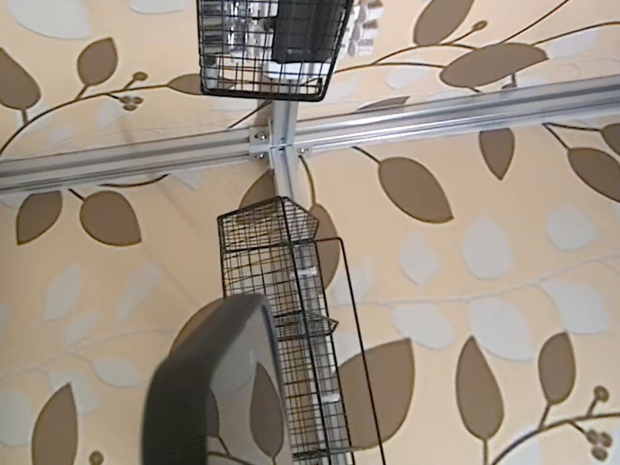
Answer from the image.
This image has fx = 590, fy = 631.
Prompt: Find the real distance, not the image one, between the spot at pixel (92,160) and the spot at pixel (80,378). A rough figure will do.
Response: 273 millimeters

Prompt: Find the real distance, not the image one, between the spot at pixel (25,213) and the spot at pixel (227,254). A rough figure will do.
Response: 303 millimeters

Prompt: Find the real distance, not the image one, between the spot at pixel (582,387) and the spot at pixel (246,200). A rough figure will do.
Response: 466 millimeters

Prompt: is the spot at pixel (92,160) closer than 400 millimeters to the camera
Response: no

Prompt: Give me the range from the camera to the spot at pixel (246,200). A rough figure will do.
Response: 808 millimeters

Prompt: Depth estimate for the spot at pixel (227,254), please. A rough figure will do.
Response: 722 millimeters

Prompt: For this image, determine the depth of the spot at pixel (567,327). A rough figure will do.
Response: 791 millimeters

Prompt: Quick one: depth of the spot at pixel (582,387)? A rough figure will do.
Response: 769 millimeters

